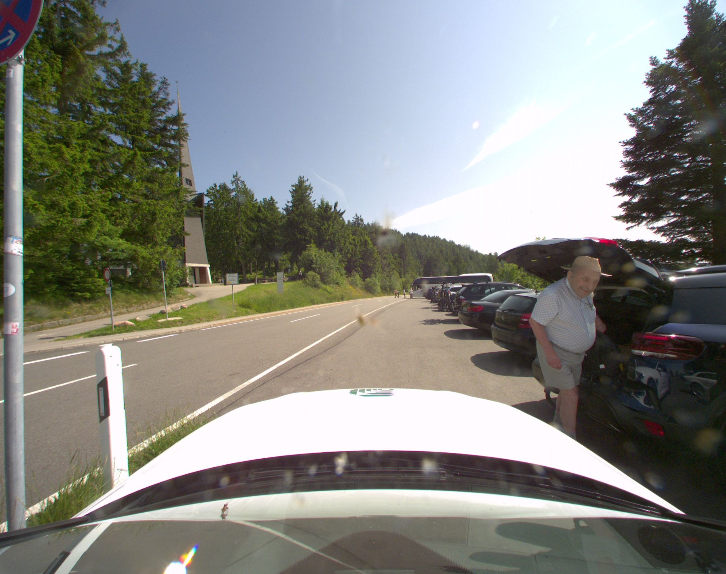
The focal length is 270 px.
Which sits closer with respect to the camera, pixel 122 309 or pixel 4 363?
pixel 4 363

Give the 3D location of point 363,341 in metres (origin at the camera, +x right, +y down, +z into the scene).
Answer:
(-0.12, 1.56, 7.63)

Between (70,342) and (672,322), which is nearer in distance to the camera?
(672,322)

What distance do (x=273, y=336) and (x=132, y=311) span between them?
50.8 feet

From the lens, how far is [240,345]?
7.84m

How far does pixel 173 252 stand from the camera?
2244cm

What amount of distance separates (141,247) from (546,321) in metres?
24.3

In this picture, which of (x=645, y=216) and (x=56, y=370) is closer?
(x=56, y=370)

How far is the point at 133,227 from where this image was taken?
1908 centimetres

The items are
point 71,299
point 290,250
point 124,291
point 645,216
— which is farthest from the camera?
point 290,250

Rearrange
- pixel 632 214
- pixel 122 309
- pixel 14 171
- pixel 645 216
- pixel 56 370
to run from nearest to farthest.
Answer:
pixel 14 171, pixel 56 370, pixel 645 216, pixel 632 214, pixel 122 309

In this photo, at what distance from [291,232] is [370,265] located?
22890 millimetres

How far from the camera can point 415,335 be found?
8308mm

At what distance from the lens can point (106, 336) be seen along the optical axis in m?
11.5

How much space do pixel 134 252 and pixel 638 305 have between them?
23.5 m

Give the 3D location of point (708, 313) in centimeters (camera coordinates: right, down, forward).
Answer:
(383, 31, 306)

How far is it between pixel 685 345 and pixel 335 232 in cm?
5391

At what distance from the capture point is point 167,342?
916 cm

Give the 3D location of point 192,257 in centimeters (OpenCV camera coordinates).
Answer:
(-2453, -388, 3797)

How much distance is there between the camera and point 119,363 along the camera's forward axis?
6.18 meters

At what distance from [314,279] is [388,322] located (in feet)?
94.5

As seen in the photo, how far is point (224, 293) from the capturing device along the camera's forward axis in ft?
92.3

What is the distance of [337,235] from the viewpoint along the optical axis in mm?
53937
